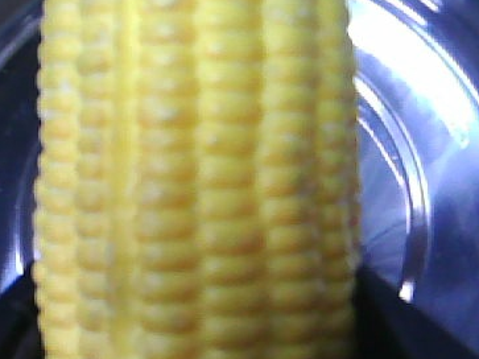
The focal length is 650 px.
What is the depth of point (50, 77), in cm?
8.6
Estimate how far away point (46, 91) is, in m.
0.09
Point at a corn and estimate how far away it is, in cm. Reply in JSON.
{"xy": [198, 184], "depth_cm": 7.7}
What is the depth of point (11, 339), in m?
0.08
